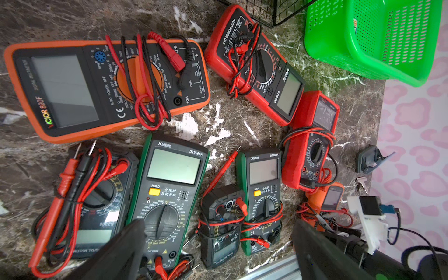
To bring the tool in line with the red multimeter at pixel <274, 95>, nudge it right.
To land the fingertips on the orange multimeter at pixel <70, 85>, translate the gripper 0.132m to the left, 0.066m up and 0.083m forward.
Centering the tool tip on the green-edged multimeter at pixel <173, 161> calls for a sideways translation of 0.058m to the left.
In the wrist camera frame, the gripper points at the red multimeter at pixel <274, 95> by going up.
The axial distance from the jaws to the green-edged multimeter at pixel <173, 161> is 0.106m.
Only counting the approach direction, the red multimeter at pixel <274, 95> is forward of the fingertip plane by 0.194m.
